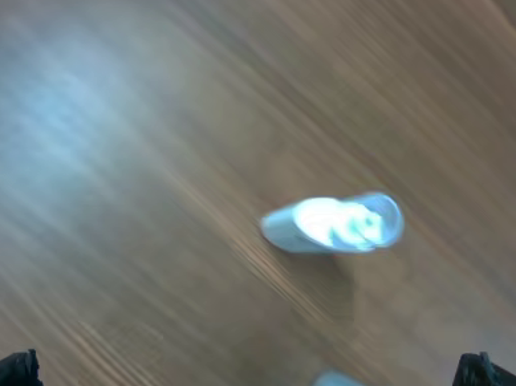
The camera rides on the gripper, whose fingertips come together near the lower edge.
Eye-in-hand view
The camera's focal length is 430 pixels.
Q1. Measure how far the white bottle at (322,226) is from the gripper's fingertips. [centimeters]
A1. roughly 19.2 centimeters

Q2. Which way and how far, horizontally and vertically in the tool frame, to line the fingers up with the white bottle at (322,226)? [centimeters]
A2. 4.8 centimeters right / 5.2 centimeters down

